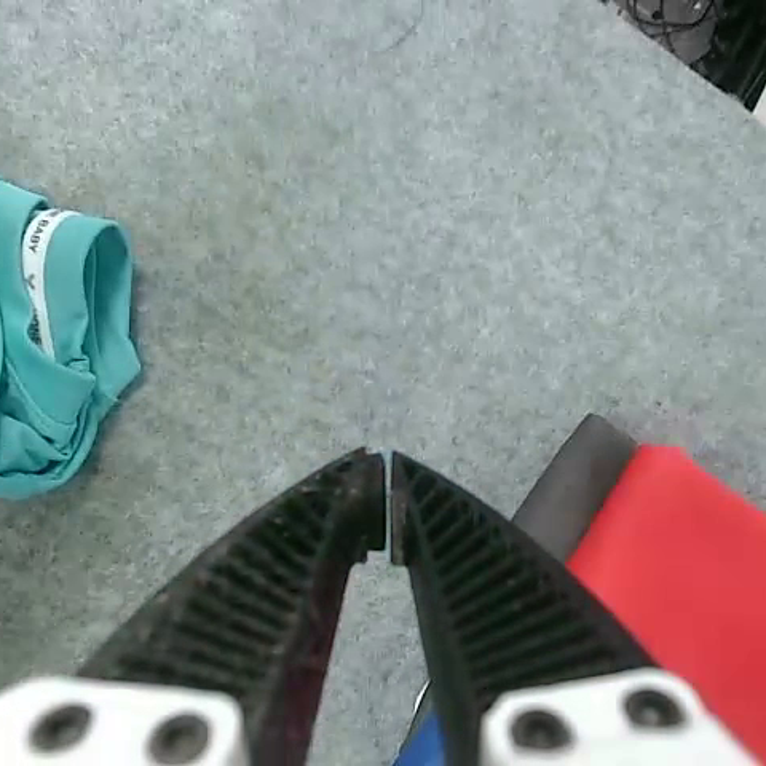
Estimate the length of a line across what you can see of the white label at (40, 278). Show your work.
Actual span ≈ 4.2 cm
Edges: (33, 325), (52, 209)
Span in pixels = √((52 − 33)² + (325 − 209)²) = 118 px
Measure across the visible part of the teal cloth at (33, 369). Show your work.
Actual span ≈ 10.8 cm
Edges: (33, 193), (33, 493)
Span in pixels = 493 − 193 = 300 px
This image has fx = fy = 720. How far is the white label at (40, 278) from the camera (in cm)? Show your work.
Distance from the camera = focal length × actual span ÷ span in pixels = 720 × 4.2 ÷ 118 = 25.6 cm
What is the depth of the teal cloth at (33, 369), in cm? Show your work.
Distance from the camera = focal length × actual span ÷ span in pixels = 720 × 10.8 ÷ 300 = 25.9 cm
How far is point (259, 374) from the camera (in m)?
0.301
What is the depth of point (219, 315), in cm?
30.0
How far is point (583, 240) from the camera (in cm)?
34.2
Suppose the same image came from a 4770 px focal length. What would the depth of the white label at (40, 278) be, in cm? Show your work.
Distance from the camera = focal length × actual span ÷ span in pixels = 4770 × 4.2 ÷ 118 = 169.8 cm
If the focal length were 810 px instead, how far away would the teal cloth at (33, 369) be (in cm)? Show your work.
Distance from the camera = focal length × actual span ÷ span in pixels = 810 × 10.8 ÷ 300 = 29.2 cm
